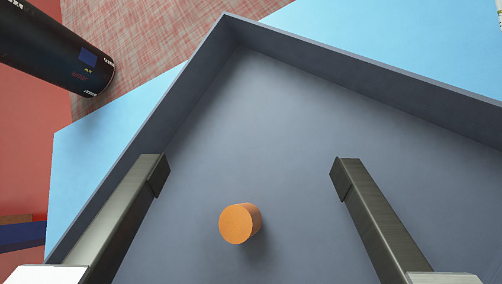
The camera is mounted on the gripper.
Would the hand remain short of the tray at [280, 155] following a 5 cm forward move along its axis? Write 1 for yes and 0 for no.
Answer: 0
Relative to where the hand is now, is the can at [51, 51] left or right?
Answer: left
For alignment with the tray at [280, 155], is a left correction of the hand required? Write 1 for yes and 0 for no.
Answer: 0
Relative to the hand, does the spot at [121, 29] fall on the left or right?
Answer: left
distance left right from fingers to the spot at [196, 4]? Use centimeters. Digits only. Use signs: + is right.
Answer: -7.1
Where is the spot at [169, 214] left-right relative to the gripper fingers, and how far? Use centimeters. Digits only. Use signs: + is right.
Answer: -7.3
